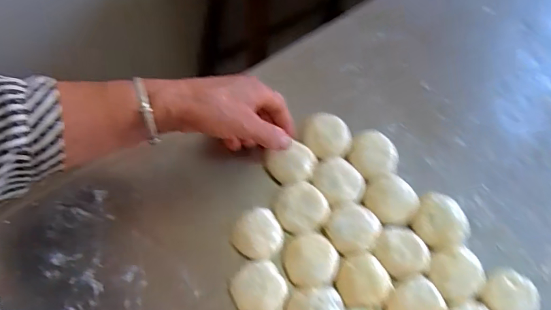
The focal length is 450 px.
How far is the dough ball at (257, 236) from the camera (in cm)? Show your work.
Edge pixels: (230, 236), (284, 236)
Real size ≈ 5.7 cm
Size in pixels = 284 − 230 = 54 px
Depth = focal length × real size ÷ size in pixels = 450 × 5.7 ÷ 54 = 47.5 cm
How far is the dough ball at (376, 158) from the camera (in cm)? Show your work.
Edge pixels: (347, 156), (398, 156)
Real size ≈ 6.0 cm
Size in pixels = 398 − 347 = 51 px
Depth = focal length × real size ÷ size in pixels = 450 × 6.0 ÷ 51 = 52.9 cm
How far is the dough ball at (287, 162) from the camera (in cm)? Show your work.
Edge pixels: (264, 162), (317, 162)
Real size ≈ 5.9 cm
Size in pixels = 317 − 264 = 53 px
Depth = focal length × real size ÷ size in pixels = 450 × 5.9 ÷ 53 = 50.1 cm
